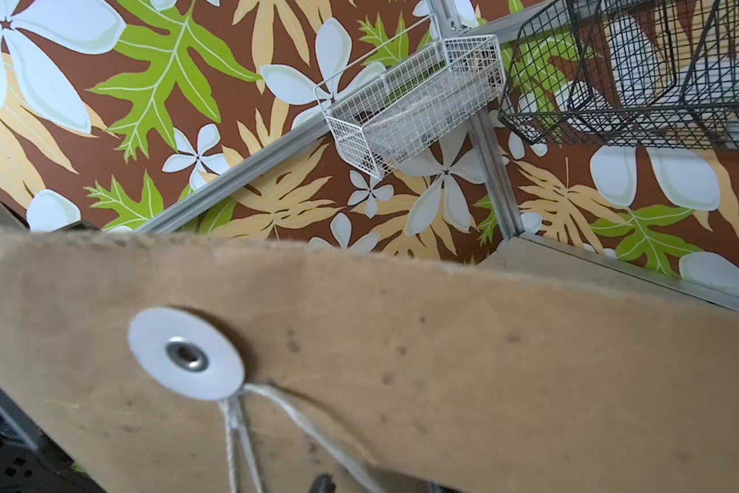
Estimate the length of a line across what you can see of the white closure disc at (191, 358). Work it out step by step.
Actual span ≈ 2.6 cm
Edges: (131, 319), (238, 388)
Span in the image = sqrt((238 - 131)^2 + (388 - 319)^2) = 127 px
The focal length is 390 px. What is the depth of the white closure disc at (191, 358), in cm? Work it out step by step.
Depth = focal length * actual span / span in the image = 390 * 2.6 / 127 = 8.0 cm
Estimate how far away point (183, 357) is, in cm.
8.6
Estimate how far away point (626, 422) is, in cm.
6.1
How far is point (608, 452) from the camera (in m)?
0.065
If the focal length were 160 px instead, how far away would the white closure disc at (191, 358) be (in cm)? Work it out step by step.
Depth = focal length * actual span / span in the image = 160 * 2.6 / 127 = 3.3 cm
